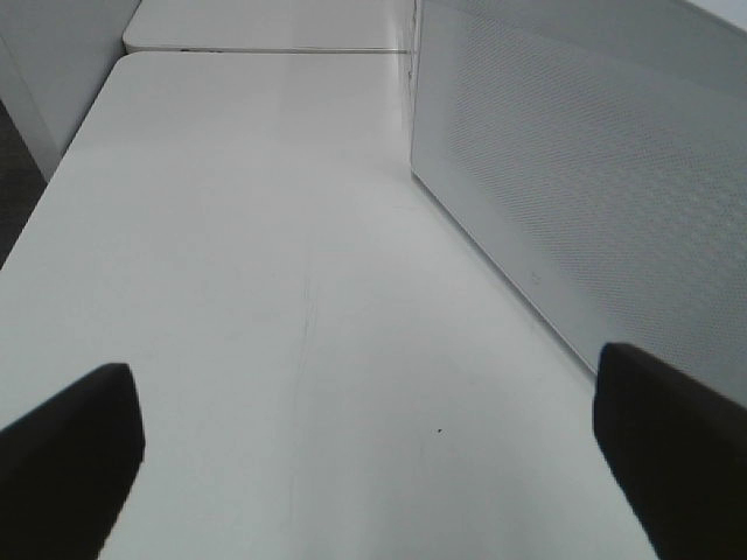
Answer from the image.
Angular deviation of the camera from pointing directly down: 39 degrees
